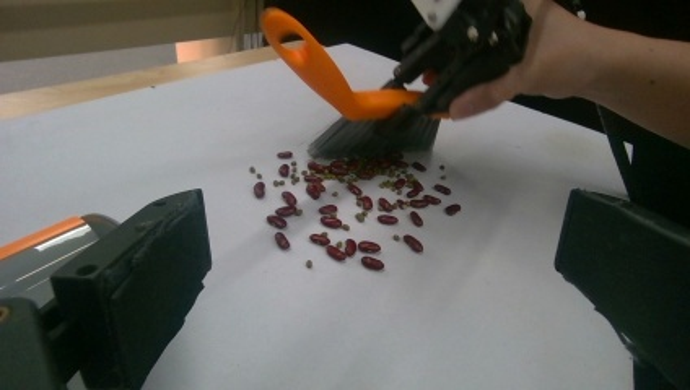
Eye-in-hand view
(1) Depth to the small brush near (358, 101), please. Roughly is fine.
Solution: 280 millimeters from the camera.
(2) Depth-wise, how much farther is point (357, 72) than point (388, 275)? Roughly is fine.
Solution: 321 millimeters farther.
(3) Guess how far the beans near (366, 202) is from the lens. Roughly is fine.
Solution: It's roughly 294 millimeters from the lens.
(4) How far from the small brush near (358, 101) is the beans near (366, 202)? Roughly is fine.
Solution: About 82 millimeters apart.
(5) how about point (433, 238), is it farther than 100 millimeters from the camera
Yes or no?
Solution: yes
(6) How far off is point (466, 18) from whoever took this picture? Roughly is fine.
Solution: Around 236 millimeters.
